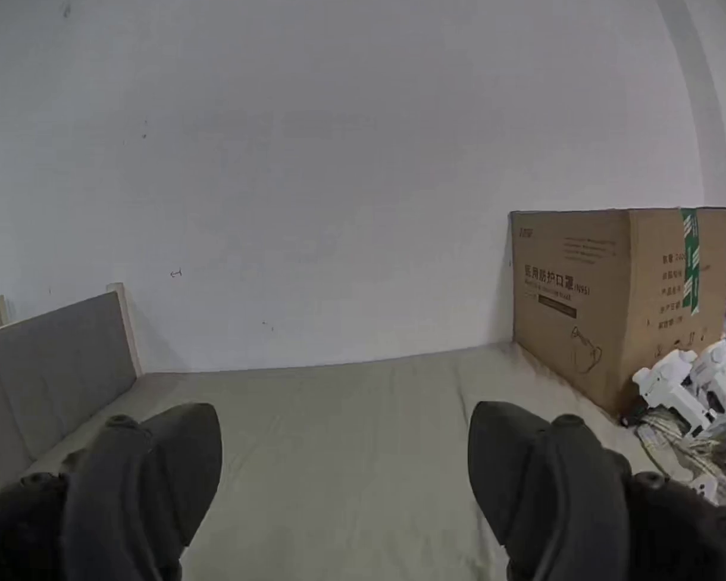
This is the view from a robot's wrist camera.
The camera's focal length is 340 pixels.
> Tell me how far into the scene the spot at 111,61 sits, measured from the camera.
36.4 inches
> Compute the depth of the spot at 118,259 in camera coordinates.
43.0 inches
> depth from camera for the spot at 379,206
44.3 inches
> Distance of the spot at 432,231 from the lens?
45.5 inches
